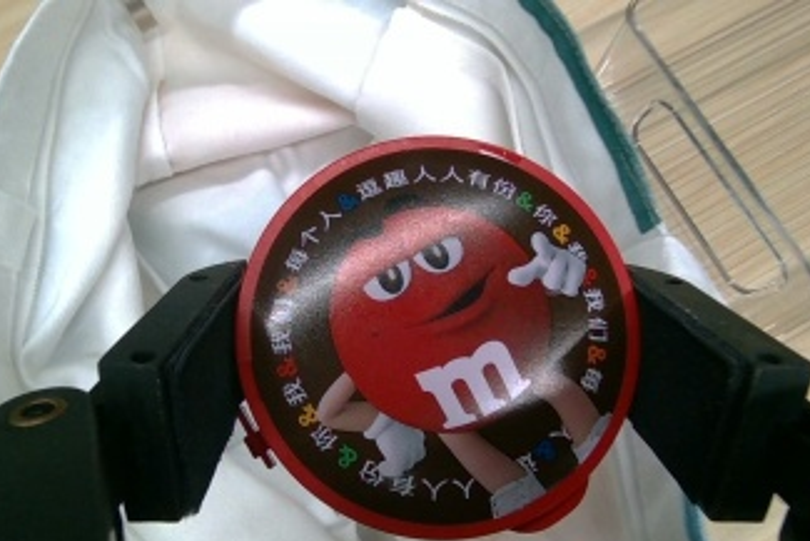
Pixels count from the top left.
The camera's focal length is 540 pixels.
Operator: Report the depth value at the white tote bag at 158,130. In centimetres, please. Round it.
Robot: Approx. 24 cm
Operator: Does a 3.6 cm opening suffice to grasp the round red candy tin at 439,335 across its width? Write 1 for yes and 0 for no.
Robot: 0
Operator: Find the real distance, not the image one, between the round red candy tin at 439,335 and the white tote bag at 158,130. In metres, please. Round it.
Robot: Approx. 0.20 m
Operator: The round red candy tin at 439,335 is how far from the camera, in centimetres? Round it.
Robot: Approx. 9 cm
